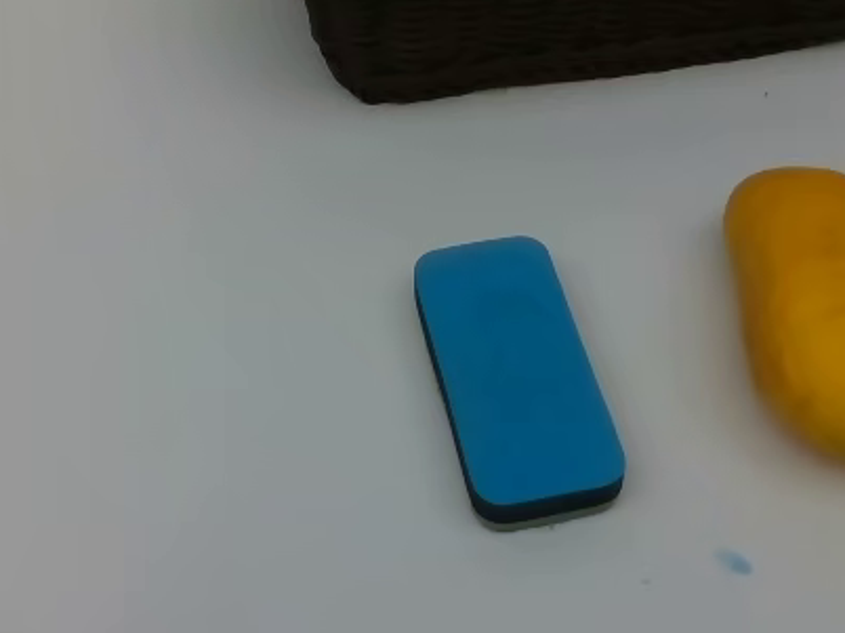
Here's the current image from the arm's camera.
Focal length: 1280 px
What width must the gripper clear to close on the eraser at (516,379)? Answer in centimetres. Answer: 5.0 cm.
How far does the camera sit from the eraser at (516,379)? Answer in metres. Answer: 0.417 m.
